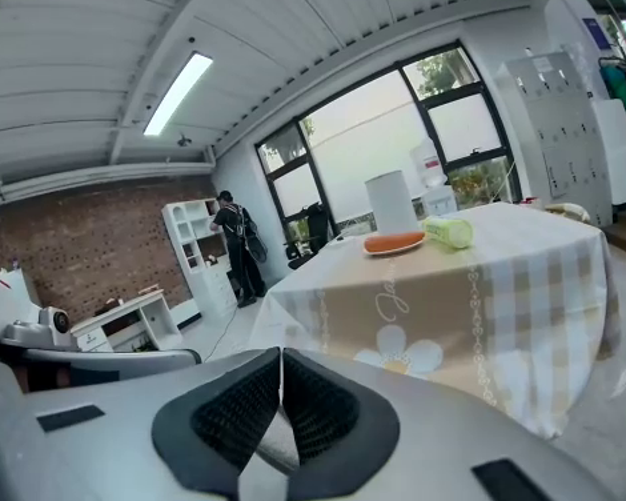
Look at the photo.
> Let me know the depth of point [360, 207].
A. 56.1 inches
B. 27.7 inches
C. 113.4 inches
C
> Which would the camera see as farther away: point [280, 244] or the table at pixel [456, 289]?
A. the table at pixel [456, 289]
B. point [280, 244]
B
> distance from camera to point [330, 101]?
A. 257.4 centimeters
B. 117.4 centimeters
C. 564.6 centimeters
A
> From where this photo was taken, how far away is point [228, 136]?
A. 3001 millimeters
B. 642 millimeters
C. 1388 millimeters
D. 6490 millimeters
A
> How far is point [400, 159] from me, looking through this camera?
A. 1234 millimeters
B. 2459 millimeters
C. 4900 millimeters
B
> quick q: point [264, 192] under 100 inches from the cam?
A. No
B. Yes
A
